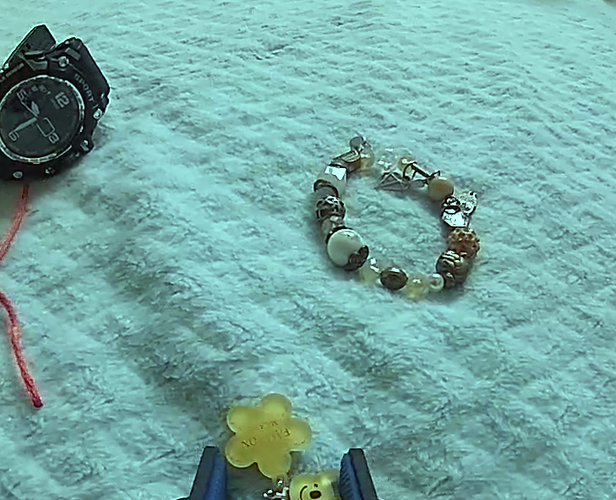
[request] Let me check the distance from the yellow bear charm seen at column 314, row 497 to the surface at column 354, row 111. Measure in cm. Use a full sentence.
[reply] A straight line from the yellow bear charm seen at column 314, row 497 to the surface at column 354, row 111 would be 17.1 cm long.
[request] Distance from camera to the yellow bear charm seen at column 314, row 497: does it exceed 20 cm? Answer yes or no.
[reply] No.
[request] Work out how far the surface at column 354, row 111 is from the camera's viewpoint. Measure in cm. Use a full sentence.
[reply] Seen from the camera, the surface at column 354, row 111 lies at a depth of 22.9 cm.
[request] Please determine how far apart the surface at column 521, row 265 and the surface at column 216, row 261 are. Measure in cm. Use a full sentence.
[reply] distance from the surface at column 521, row 265 to the surface at column 216, row 261 is roughly 10.2 cm
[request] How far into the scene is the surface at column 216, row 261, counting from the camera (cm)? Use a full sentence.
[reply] The image puts the surface at column 216, row 261 at a depth of 15.8 cm.
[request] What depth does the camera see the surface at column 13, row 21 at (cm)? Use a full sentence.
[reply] The depth at the surface at column 13, row 21 is 32.7 cm.
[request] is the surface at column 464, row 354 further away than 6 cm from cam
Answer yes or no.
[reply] Yes.
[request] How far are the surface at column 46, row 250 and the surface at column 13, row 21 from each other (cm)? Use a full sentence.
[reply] Measured in 3D, the distance from the surface at column 46, row 250 to the surface at column 13, row 21 is 28.0 cm.
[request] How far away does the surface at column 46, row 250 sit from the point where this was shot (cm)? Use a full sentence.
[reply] The surface at column 46, row 250 sits 16.3 cm from the camera.
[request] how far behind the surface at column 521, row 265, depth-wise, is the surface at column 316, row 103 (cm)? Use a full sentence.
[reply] Depth-wise, the surface at column 316, row 103 exceeds the surface at column 521, row 265 by 6.3 cm.
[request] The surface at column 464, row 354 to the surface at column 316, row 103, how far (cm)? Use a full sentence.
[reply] A straight line from the surface at column 464, row 354 to the surface at column 316, row 103 would be 13.8 cm long.
